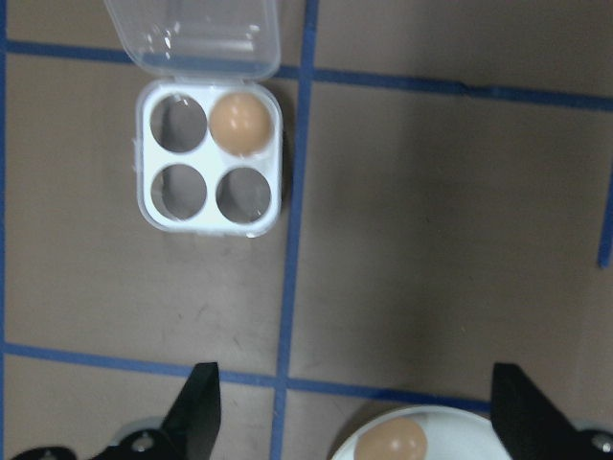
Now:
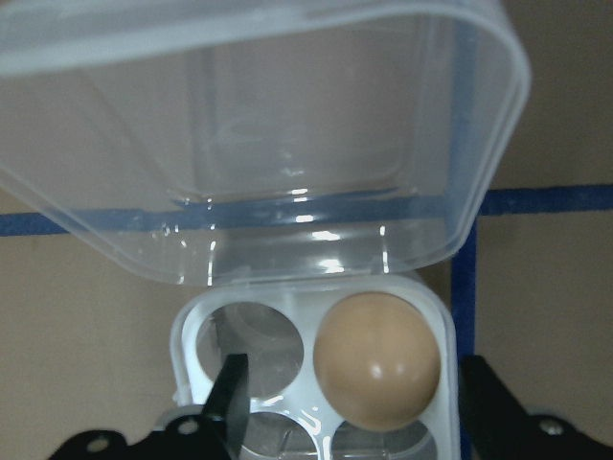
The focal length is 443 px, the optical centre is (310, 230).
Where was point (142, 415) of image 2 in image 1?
[112, 192]
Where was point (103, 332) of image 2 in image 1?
[100, 136]
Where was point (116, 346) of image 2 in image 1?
[105, 146]
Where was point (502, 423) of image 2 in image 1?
on the gripper
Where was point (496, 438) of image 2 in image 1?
on the gripper
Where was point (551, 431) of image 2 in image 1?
on the gripper
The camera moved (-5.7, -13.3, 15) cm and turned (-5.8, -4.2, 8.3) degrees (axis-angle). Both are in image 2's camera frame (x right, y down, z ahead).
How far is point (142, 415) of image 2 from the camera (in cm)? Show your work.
Match in image 1: (112, 192)
Lens distortion: small
Corrected for the turn = (112, 192) rotated by (5.8, 4.2, -8.3) degrees = (141, 175)
Disparity in y = 175 - 415 = -240 px
Pixels from centre = 175 - 230 = -55 px
Depth = (focal length * move down - pixels from centre * move ahead) / disparity = (443 * (-13.3) - (-55) * 15) / (-240) = (-5891.9 - (-825)) / (-240) = -5066.9 / (-240) = 21.1 cm
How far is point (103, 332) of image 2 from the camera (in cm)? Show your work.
Match in image 1: (100, 136)
Lens distortion: small
Corrected for the turn = (100, 136) rotated by (5.8, 4.2, -8.3) degrees = (120, 121)
Disparity in y = 121 - 332 = -211 px
Pixels from centre = 121 - 230 = -109 px
Depth = (focal length * move down - pixels from centre * move ahead) / disparity = (443 * (-13.3) - (-109) * 15) / (-211) = (-5891.9 - (-1635)) / (-211) = -4256.9 / (-211) = 20.2 cm
